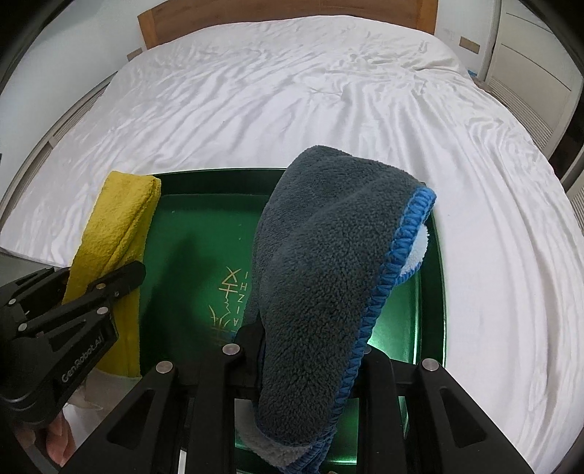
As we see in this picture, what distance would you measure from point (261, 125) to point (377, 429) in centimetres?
32.6

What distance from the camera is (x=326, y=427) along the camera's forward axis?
0.06m

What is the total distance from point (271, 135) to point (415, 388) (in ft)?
0.96

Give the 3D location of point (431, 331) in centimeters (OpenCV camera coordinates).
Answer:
(10.2, 6.4, 14.1)

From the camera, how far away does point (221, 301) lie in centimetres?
17.4

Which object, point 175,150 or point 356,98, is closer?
point 175,150

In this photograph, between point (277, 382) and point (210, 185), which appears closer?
point (277, 382)

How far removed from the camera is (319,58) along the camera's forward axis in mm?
439

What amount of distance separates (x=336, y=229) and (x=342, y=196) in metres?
0.01

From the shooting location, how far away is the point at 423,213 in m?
0.06

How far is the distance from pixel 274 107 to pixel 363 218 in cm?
31.9

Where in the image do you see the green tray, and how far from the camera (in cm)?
(190, 233), 20.9 cm

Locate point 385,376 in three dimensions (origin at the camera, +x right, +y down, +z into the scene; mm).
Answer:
(30, 44, 64)

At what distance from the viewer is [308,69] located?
15.33 inches

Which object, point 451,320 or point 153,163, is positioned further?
point 153,163

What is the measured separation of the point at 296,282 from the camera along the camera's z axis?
0.07 m

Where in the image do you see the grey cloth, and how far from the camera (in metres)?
(321, 263), 0.068 metres

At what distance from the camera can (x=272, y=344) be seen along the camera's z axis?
72 mm

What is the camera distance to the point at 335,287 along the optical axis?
0.07 meters
